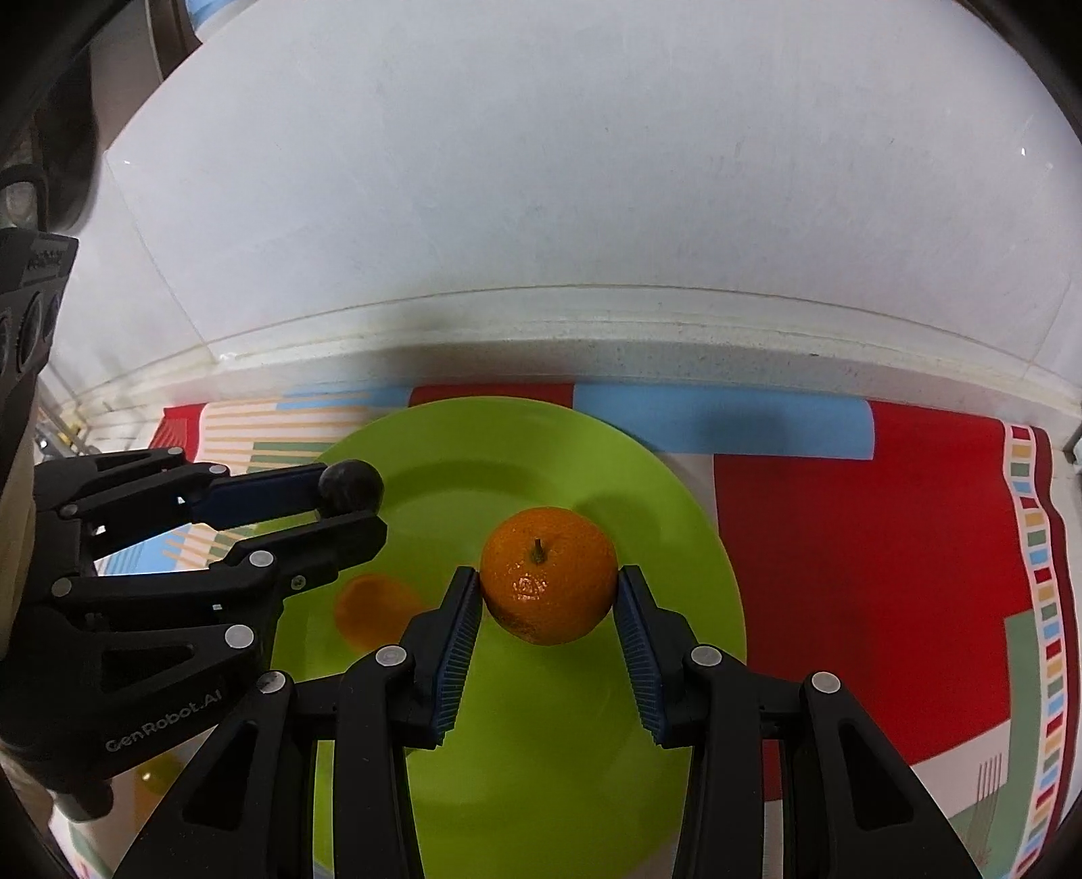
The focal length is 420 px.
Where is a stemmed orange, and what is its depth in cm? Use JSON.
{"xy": [549, 584], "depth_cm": 9.9}
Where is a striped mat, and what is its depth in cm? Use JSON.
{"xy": [880, 541], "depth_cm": 14.0}
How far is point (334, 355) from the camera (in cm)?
20.5
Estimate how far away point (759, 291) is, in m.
0.16
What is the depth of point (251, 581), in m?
0.08
